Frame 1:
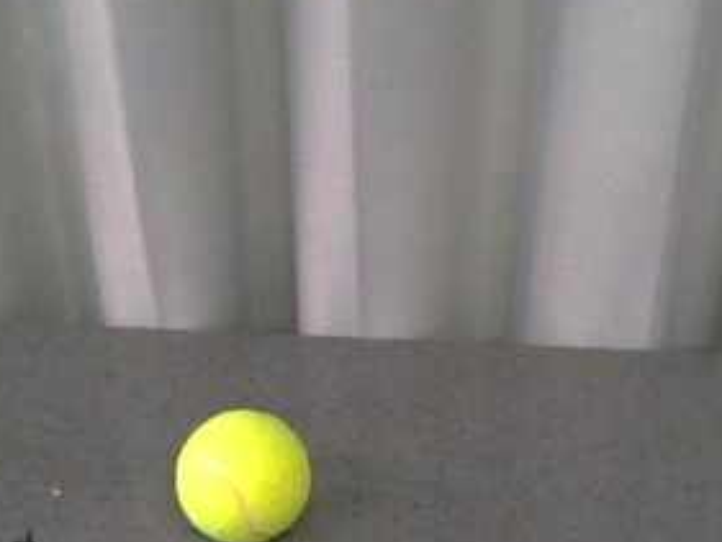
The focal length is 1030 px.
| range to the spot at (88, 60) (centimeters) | 64.1 |
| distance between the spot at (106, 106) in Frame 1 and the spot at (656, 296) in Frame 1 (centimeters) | 38.2 |
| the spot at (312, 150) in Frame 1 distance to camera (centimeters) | 65.9 |
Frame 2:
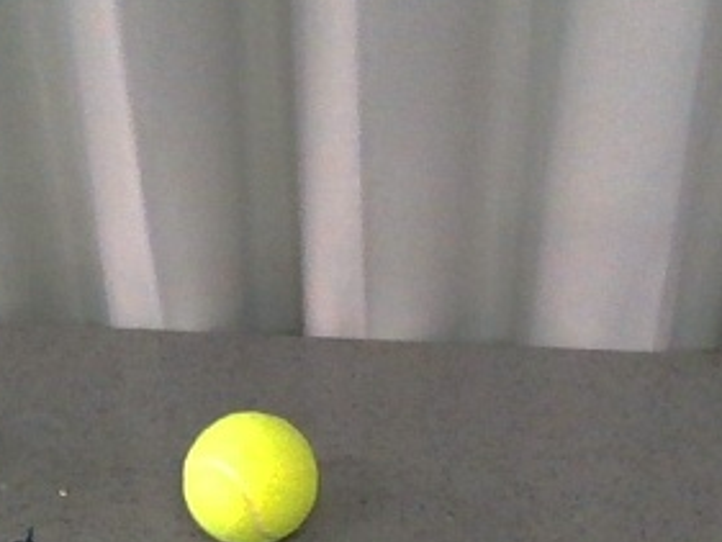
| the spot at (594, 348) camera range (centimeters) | 71.8 |
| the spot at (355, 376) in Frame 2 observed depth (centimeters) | 67.4 |
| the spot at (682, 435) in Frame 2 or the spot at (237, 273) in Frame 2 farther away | spot at (237, 273) in Frame 2 |
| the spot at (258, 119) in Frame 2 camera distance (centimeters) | 67.9 |
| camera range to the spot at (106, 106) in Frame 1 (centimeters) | 65.4 |
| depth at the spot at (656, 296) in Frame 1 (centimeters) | 69.4 |
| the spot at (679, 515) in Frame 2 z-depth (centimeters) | 54.2 |
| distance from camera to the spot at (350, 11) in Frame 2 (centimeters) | 60.3 |
